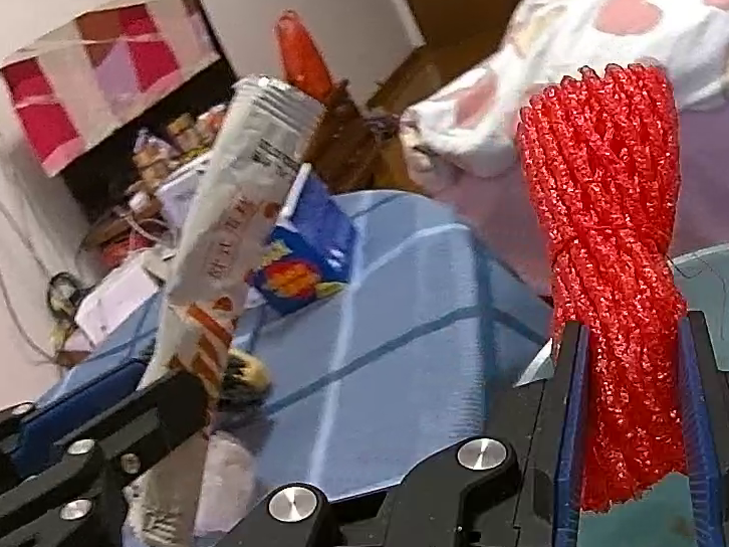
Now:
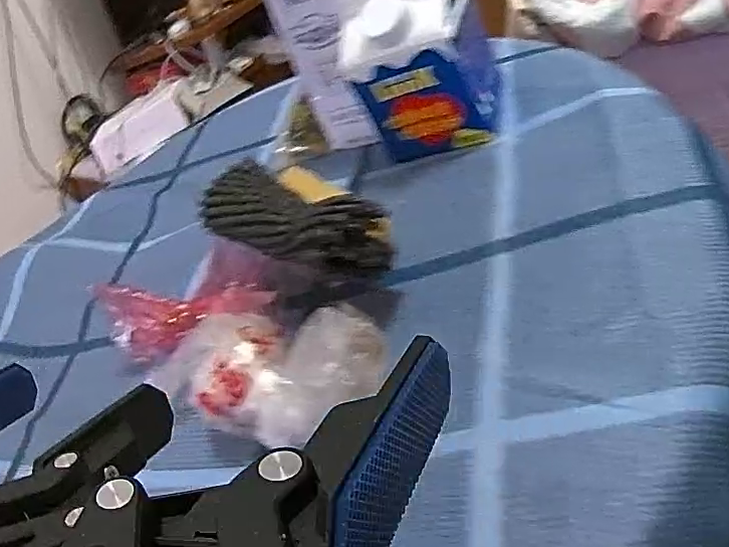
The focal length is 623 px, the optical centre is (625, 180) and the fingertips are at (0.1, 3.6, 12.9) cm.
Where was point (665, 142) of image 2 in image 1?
[452, 272]
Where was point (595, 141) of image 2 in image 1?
[407, 279]
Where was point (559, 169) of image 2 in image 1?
[380, 308]
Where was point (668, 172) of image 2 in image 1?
[449, 298]
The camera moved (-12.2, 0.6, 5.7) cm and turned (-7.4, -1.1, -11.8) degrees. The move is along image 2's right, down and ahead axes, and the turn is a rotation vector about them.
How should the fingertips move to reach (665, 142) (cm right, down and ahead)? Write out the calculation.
In image 1: (452, 272)
Lens distortion: small
Corrected for the turn = (452, 272) rotated by (7.4, 1.1, 11.8) degrees = (459, 156)
Shift in x = 459 − 665 = -206 px
Pixels from centre = 459 − 625 = -166 px
Depth = (focal length × move right − pixels from centre × move ahead) ÷ shift = (623 × (-12.2) − (-166) × 5.7) ÷ (-206) = (-7600.6 − (-946.2)) ÷ (-206) = -6654.4 ÷ (-206) = 32.3 cm
Right of the camera = (x − centre x) × depth ÷ focal length = (665 − 625) × 32.3 ÷ 623 = 2.1 cm
Down from the camera = (y − centre y) × depth ÷ focal length = (142 − 180) × 32.3 ÷ 623 = -2.0 cm
Offset = (right, down, depth) − fingertips = (2.1, -2.0, 32.3) − (0.1, 3.6, 12.9) = (2.0, -5.6, 19.4) cm
Would closing now pinch that exact spot? no
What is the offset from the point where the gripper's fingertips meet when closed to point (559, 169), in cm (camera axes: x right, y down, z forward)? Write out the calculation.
In image 1: (380, 308)
Lens distortion: too large to triangulate
Estimated depth ≈ 31.8 cm
Right of the camera = (x − centre x) × depth ÷ focal length = (559 − 625) × 31.8 ÷ 623 = -3.4 cm
Down from the camera = (y − centre y) × depth ÷ focal length = (169 − 180) × 31.8 ÷ 623 = -0.6 cm
Offset = (right, down, depth) − fingertips = (-3.4, -0.6, 31.8) − (0.1, 3.6, 12.9) = (-3.5, -4.2, 18.9) cm
Would closing now pinch that exact spot? no
